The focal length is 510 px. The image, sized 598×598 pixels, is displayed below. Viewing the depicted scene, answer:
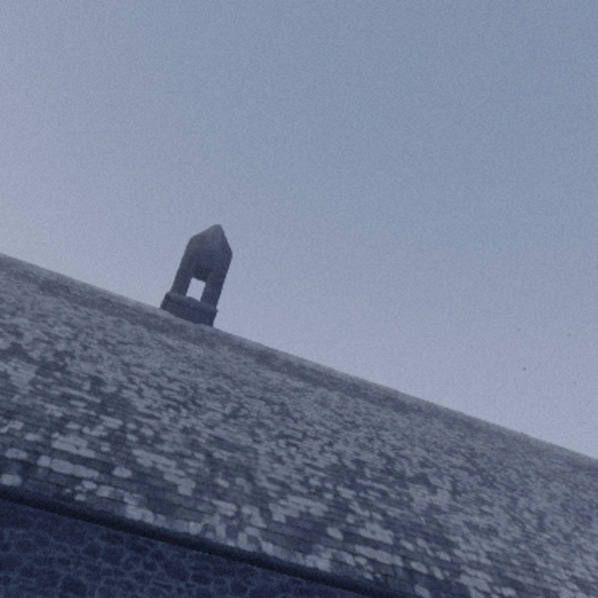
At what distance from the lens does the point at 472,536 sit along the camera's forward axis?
12548 millimetres

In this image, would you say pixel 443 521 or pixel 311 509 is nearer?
pixel 311 509

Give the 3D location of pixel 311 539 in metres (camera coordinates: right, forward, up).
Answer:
(0.22, 10.15, -4.78)

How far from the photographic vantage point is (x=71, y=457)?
939 cm

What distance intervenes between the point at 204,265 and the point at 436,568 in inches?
462

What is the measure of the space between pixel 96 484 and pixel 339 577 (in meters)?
4.76

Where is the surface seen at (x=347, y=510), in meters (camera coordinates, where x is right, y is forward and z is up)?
(1.03, 11.44, -4.73)

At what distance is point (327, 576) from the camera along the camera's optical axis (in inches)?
373

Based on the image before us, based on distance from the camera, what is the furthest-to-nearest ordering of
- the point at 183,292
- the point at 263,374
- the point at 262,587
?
1. the point at 183,292
2. the point at 263,374
3. the point at 262,587

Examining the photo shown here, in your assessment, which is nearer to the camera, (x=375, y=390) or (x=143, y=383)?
(x=143, y=383)

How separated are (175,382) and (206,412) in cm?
137

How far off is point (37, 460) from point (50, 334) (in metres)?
4.86

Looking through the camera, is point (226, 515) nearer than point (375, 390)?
Yes

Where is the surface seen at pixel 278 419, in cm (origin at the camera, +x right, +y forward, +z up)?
(-62, 1403, -333)

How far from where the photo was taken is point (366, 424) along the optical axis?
15.9m

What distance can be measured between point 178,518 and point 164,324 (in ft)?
27.2

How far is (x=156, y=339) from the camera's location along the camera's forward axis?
608 inches

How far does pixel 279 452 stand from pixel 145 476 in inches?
147

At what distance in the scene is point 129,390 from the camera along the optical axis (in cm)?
1223

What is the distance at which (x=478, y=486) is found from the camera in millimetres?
15014

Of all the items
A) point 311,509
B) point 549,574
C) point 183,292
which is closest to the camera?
point 311,509

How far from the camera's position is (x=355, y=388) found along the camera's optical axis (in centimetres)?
1807

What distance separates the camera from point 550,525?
14609 mm
